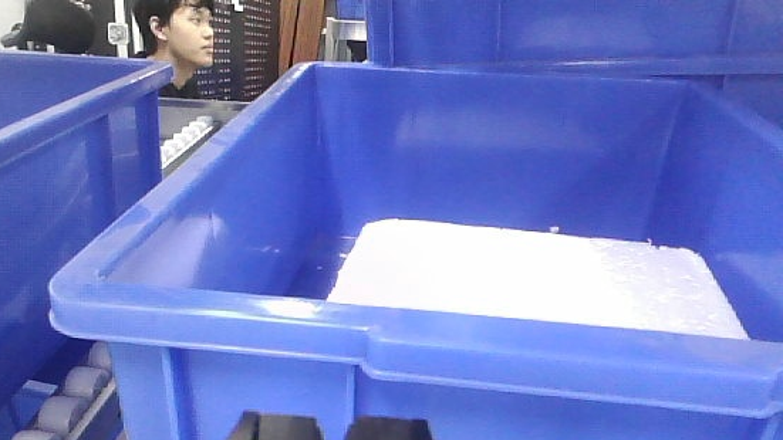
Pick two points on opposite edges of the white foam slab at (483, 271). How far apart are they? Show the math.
Actual size: about 23.8 cm
Endpoints: (346, 259), (724, 292)
Size in the image = sqrt((724 - 346)^2 + (292 - 259)^2) = 379 px
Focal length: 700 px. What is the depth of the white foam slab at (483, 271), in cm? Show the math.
Distance = focal length * actual size / size in the image = 700 * 23.8 / 379 = 44.0 cm
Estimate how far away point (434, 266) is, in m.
0.48
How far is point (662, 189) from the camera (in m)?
0.61
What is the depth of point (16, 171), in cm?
43.0
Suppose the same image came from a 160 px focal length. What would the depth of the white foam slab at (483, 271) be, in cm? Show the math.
Distance = focal length * actual size / size in the image = 160 * 23.8 / 379 = 10.0 cm
